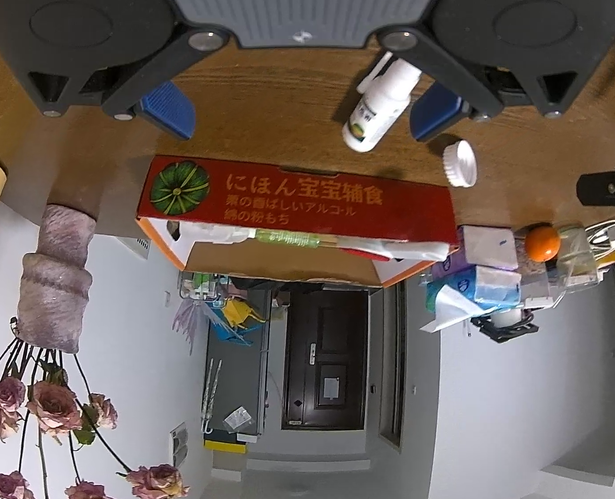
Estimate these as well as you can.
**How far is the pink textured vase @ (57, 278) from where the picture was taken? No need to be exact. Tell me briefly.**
Its depth is about 0.4 m.

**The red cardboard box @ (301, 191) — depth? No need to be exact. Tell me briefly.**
0.3 m from the camera.

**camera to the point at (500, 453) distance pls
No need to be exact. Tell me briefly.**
About 2.3 m from the camera.

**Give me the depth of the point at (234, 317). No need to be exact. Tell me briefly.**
The camera is 2.6 m from the point at (234, 317).

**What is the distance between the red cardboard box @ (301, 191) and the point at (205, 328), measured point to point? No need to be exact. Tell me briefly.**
About 2.8 m apart.

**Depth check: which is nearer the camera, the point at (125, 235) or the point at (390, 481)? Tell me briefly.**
The point at (125, 235), I think.

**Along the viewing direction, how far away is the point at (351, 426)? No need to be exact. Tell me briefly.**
About 4.4 m.

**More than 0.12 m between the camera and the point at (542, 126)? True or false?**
true

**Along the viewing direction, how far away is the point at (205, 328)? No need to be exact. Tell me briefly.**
2.8 m.

